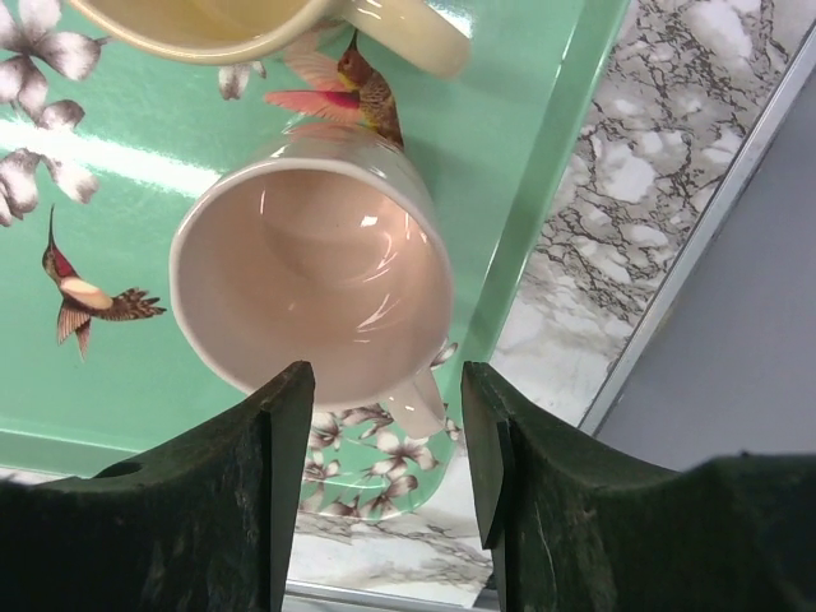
What distance lies between the yellow cup at x=217, y=32 and the tips of the gripper? (Unit: cm) Format: JSON
Answer: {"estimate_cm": 9.9}
How far is it, along the gripper's heading, from the fingertips to the mint-green floral tray at x=117, y=134? (Unit: cm) Format: JSON
Answer: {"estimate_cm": 11.5}
Please report the left/right offset of the mint-green floral tray at x=117, y=134 from the gripper. (Unit: cm) Format: JSON Positive means right.
Answer: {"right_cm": -11.7}
